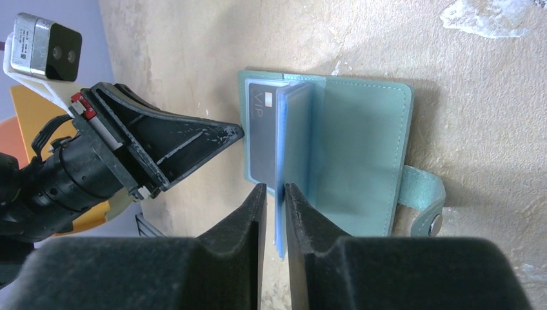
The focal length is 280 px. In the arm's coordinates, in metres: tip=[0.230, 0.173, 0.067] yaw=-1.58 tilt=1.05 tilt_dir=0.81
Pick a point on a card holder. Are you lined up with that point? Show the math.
Card holder: pixel (340, 126)
Going straight down, the gripper lands at: (335, 171)
Offset right in the image ≈ 0.002 m
Offset up in the image ≈ 0.029 m
Image right, in the arm's axes = (cos(yaw), sin(yaw)) = (cos(-1.58), sin(-1.58)) = (-0.009, -1.000)
Image up, in the arm's axes = (-sin(yaw), cos(yaw)) = (1.000, -0.009)
Move = offset right × image right + offset up × image up = 0.002 × (-0.009, -1.000) + 0.029 × (1.000, -0.009) = (0.029, -0.002) m
Goal = tip + move = (0.230, 0.173) + (0.029, -0.002) = (0.259, 0.171) m
Distance to move = √(0.029² + (-0.002)²) = 0.029 m
Lined up (within 0.02 m)? 0.029 ≥ 0.02, so no
